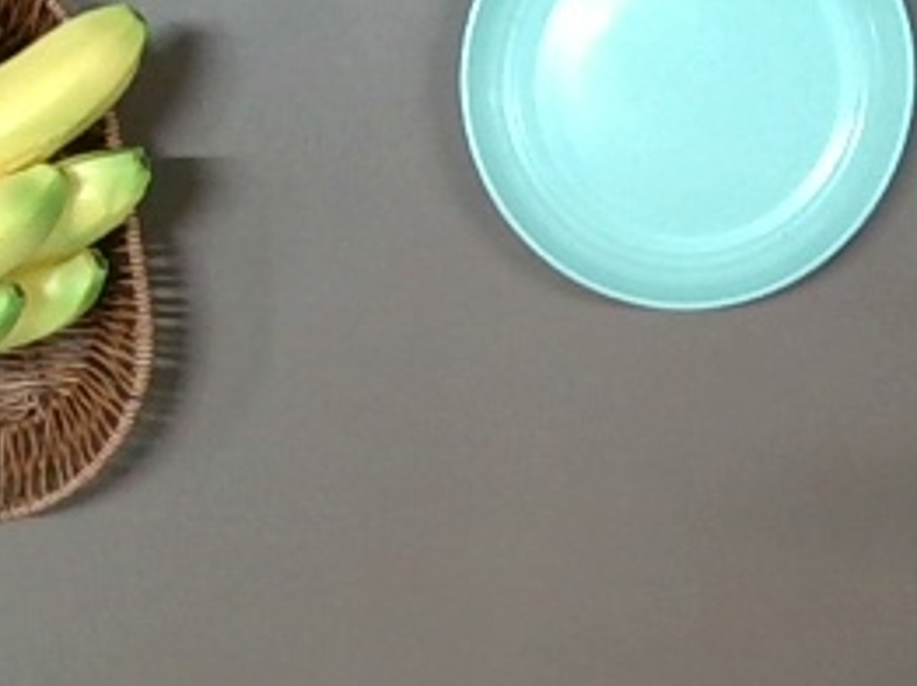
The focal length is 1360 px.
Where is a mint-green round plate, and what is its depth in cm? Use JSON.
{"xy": [691, 29], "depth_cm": 61.0}
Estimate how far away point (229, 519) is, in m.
0.676
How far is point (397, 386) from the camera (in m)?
0.656
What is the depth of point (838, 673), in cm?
68.3
